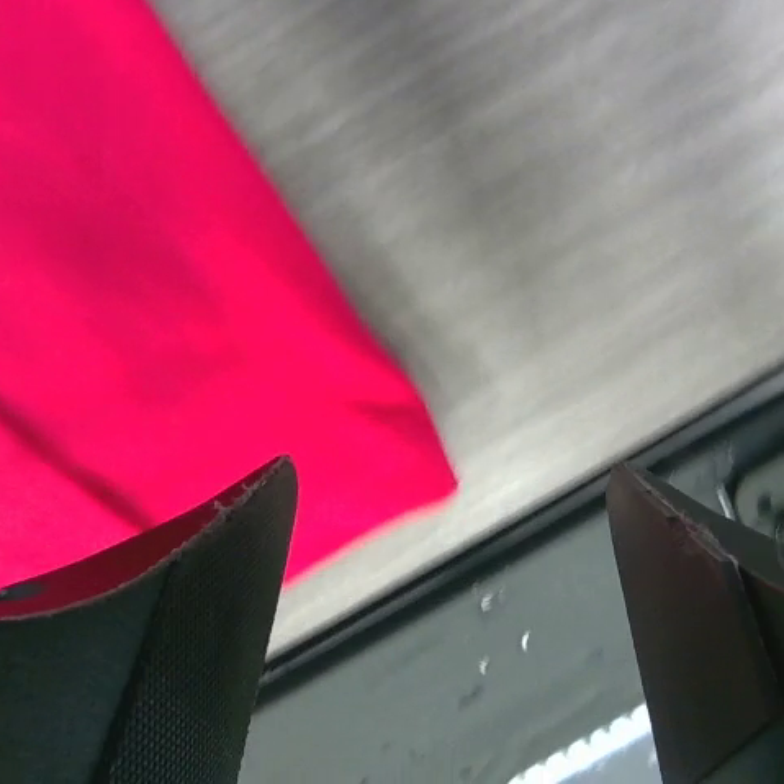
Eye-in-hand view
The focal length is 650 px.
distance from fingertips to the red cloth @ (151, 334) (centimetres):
8.4
